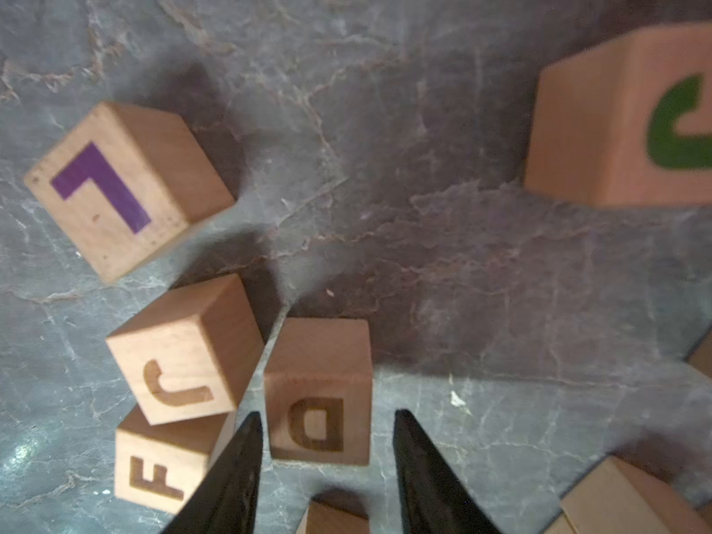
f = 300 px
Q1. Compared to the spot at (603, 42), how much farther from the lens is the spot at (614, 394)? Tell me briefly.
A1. That's about 4 cm.

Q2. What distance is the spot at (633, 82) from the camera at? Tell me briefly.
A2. Maybe 6 cm.

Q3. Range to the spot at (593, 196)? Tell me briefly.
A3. 7 cm.

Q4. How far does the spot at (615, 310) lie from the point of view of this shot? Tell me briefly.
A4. Roughly 11 cm.

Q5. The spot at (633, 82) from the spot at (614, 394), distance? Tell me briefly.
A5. roughly 10 cm

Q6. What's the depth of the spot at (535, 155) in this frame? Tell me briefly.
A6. It's 9 cm away.

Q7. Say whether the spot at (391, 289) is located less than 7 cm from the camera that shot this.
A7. No

